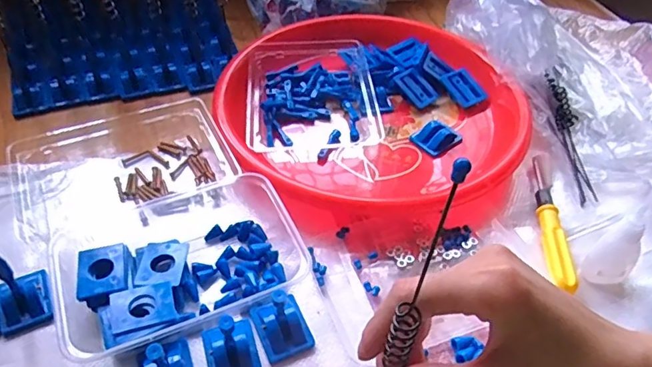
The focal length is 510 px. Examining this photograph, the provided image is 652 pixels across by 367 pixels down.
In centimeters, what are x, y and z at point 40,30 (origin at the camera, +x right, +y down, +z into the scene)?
(-28.8, -15.4, 51.6)

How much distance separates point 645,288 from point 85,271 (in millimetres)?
419

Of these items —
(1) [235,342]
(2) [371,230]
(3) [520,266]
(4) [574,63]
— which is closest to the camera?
(3) [520,266]

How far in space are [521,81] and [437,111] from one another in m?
0.09

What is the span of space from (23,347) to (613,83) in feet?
1.83

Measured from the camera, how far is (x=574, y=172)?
47.4cm

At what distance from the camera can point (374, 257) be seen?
15.98 inches

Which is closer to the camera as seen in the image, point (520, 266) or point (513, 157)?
point (520, 266)

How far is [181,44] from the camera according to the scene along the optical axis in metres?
0.59

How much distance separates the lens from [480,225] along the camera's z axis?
1.401 feet

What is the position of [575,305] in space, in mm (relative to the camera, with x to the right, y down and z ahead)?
(119, 58, 245)

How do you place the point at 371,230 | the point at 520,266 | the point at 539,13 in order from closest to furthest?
the point at 520,266, the point at 371,230, the point at 539,13

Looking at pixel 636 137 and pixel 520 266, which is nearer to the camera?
pixel 520 266

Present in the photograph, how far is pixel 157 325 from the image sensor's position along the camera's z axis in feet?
1.12

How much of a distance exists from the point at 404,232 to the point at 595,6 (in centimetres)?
53.4

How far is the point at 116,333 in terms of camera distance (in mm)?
335

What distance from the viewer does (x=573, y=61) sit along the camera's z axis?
21.24 inches

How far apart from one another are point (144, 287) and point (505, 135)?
34.4 centimetres

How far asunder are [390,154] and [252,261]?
179mm

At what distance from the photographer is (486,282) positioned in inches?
9.00

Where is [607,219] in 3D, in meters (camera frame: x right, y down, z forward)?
(0.244, 0.031, 0.443)

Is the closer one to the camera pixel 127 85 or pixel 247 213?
pixel 247 213

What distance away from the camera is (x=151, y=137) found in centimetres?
50.0
